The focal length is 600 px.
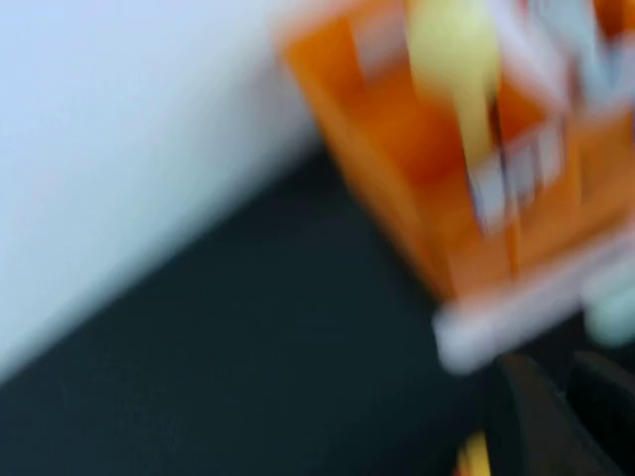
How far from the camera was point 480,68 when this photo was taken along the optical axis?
24.4cm

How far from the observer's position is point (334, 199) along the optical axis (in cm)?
36.8

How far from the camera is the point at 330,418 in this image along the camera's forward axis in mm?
308

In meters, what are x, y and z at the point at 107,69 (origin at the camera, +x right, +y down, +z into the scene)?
(-0.105, -0.090, 0.308)

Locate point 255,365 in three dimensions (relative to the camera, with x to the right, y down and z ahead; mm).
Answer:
(-32, 67, 334)

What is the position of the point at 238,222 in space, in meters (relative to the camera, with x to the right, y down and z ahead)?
(-0.048, -0.015, 0.382)

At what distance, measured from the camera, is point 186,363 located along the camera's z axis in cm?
34.8

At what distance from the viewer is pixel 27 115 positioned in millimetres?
301

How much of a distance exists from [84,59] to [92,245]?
12.1cm

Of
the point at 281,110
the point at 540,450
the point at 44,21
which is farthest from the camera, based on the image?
the point at 281,110

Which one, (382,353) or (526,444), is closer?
(526,444)

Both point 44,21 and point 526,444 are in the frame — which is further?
point 44,21

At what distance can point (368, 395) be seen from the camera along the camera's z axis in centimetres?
30.7

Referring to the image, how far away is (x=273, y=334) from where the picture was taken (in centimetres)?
33.9

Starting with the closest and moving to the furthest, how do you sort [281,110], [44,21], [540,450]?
[540,450] → [44,21] → [281,110]

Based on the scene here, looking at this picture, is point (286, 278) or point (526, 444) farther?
point (286, 278)

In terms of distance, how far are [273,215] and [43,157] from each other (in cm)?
13.3

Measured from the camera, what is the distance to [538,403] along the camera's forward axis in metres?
0.09

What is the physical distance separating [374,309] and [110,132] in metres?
0.17

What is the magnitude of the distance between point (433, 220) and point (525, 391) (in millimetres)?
155

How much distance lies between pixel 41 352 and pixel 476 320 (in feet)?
0.88

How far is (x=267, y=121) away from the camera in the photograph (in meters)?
0.38

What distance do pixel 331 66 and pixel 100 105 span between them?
13.0 centimetres
